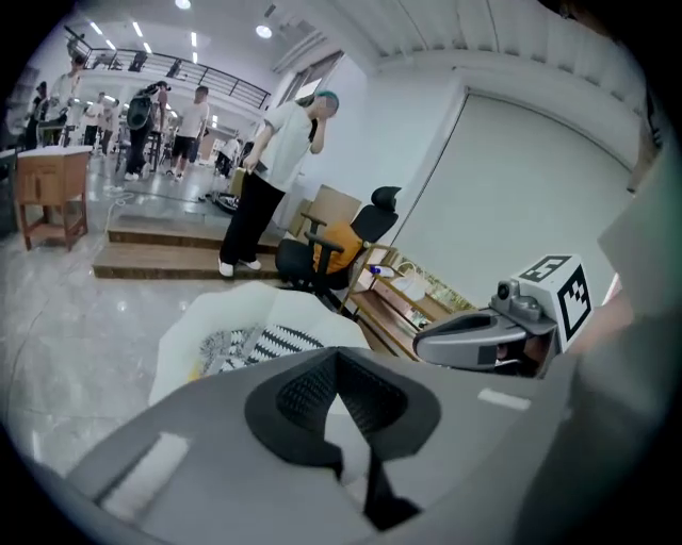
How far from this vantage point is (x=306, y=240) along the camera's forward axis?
5.743 ft

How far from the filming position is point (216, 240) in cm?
122.7

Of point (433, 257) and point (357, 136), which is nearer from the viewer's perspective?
point (433, 257)

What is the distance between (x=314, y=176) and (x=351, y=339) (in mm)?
1914

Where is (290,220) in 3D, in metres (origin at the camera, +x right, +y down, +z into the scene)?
(-0.610, -0.634, 2.017)

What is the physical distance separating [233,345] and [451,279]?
1.401m

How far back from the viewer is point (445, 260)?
1097 mm

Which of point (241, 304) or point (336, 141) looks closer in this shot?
point (241, 304)

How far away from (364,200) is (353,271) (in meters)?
0.721

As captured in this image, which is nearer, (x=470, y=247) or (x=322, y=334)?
(x=322, y=334)

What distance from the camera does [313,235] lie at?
2.800 ft

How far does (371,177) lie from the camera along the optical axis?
1312 millimetres

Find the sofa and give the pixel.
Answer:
(190, 333)

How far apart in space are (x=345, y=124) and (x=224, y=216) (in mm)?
1770

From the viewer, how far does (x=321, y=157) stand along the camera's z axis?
1.781 m

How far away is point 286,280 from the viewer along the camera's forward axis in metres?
1.518

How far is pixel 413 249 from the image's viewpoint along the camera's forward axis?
1268mm

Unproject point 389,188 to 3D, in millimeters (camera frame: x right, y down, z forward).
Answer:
(379, -578, 1055)
